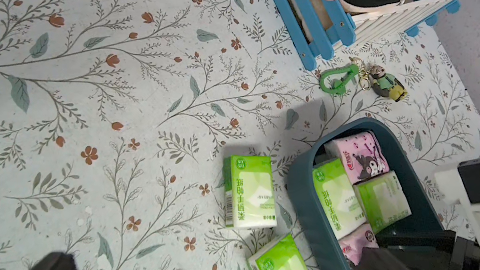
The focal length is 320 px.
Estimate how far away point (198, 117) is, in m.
0.40
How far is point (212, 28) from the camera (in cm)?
45.5
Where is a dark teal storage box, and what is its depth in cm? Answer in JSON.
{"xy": [422, 222], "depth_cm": 42.4}
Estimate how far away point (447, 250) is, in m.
0.31
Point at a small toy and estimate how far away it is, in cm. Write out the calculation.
Location: (387, 88)
Edge pixels: (370, 69), (400, 99)
Span in pixels = sqrt((400 - 370)^2 + (99 - 69)^2) = 42 px
Actual span ≈ 6.9 cm
Depth = focal length * actual span / span in pixels = 320 * 6.9 / 42 = 52.6 cm
